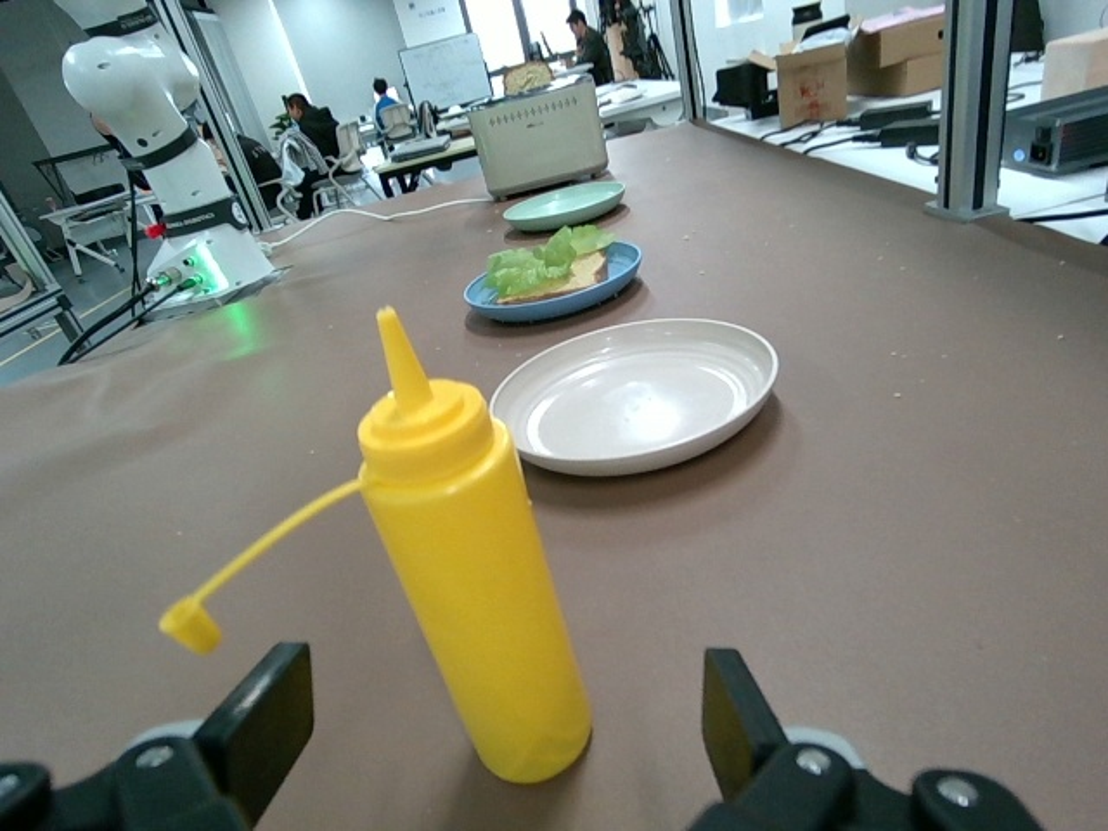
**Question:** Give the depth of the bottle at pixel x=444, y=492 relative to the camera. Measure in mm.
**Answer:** The bottle at pixel x=444, y=492 sits about 181 millimeters away.

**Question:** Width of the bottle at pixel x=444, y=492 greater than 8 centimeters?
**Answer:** no

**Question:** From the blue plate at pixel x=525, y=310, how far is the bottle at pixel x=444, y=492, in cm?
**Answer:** Best guess: 49.0 centimeters.

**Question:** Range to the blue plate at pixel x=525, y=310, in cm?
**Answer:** It's about 65.5 centimeters away.

